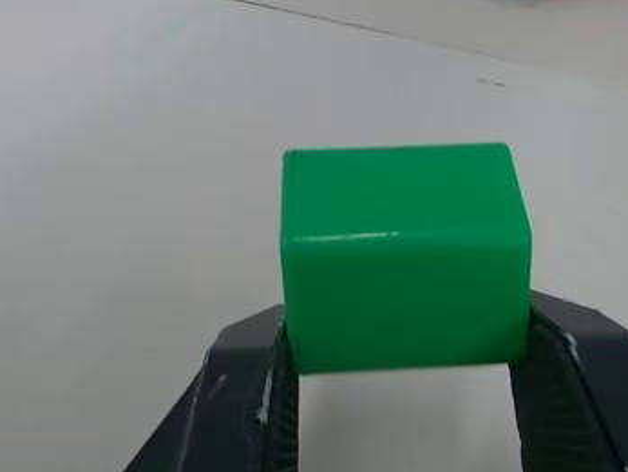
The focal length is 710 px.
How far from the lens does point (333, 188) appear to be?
0.088 m

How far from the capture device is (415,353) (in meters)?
0.087

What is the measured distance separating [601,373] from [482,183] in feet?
0.095

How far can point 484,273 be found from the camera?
82 millimetres

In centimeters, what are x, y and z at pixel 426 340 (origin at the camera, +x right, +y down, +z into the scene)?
(1.4, 1.3, 8.6)

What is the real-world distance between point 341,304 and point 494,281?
1.8 cm

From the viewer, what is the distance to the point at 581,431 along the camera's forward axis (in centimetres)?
6.6

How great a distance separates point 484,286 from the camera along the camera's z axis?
0.271 ft

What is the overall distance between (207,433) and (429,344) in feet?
0.105

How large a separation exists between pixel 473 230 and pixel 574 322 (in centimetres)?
1.5

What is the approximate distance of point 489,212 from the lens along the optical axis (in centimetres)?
8.3

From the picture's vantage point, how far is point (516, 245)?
3.17 inches

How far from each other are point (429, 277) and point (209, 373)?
0.091ft

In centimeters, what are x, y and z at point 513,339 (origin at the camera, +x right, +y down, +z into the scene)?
(2.4, 1.3, 8.5)

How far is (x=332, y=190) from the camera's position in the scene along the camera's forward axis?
0.288ft

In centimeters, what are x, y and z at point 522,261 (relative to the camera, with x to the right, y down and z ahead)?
(2.4, 0.3, 8.1)

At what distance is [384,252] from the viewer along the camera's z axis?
81 millimetres
